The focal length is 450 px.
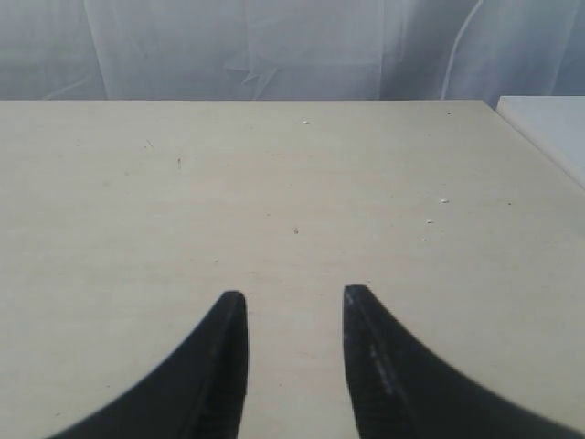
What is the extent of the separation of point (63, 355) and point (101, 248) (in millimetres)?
108

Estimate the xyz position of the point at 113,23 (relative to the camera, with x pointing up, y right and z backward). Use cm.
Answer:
(27.4, -27.4, -70.3)

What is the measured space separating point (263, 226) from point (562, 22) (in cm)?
62.7

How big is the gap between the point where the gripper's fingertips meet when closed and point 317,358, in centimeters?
19.7

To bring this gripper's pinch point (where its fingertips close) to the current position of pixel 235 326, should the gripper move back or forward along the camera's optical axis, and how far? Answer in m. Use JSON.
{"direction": "back", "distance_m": 0.023}

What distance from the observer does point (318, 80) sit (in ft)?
2.499

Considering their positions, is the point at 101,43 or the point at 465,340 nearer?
the point at 465,340

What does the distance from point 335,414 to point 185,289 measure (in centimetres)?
14.7

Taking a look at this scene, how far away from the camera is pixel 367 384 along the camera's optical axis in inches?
3.52

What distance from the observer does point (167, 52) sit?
28.66 inches

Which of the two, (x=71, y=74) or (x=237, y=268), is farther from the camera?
(x=71, y=74)

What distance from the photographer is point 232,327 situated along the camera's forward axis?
0.313 feet

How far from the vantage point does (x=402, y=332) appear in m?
0.091

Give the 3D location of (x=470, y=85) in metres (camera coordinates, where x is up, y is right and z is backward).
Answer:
(0.198, 0.308, -0.780)

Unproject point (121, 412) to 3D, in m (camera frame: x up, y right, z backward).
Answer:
(-0.031, -0.025, -0.068)

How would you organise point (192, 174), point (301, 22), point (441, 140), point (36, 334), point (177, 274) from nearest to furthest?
1. point (36, 334)
2. point (177, 274)
3. point (192, 174)
4. point (441, 140)
5. point (301, 22)

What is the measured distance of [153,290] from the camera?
0.350m

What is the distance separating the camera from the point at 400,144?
565 mm

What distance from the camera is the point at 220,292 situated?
350 mm

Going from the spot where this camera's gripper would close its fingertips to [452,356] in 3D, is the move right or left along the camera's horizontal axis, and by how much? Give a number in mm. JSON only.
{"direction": "right", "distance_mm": 108}

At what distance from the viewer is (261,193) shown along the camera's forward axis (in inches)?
18.37

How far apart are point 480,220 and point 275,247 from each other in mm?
201

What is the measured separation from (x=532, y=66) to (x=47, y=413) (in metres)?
0.816

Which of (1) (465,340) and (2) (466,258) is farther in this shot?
(2) (466,258)

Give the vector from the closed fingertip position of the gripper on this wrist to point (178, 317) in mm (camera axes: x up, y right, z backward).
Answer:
(-51, -83, -208)

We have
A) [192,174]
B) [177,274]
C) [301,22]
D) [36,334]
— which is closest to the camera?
[36,334]

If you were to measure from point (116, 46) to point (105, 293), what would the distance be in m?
0.510
